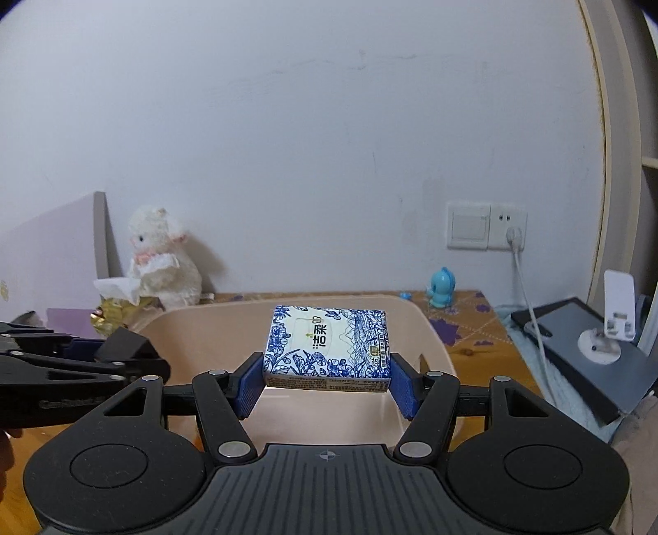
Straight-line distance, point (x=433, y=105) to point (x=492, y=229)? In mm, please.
Approximately 260 mm
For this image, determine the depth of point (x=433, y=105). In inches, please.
Approximately 17.9 in
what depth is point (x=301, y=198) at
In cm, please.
Approximately 55.8 cm
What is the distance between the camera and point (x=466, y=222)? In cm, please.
Approximately 53.1 cm
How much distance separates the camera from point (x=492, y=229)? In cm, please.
Approximately 52.8 cm
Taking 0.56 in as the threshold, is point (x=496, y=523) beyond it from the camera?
Yes
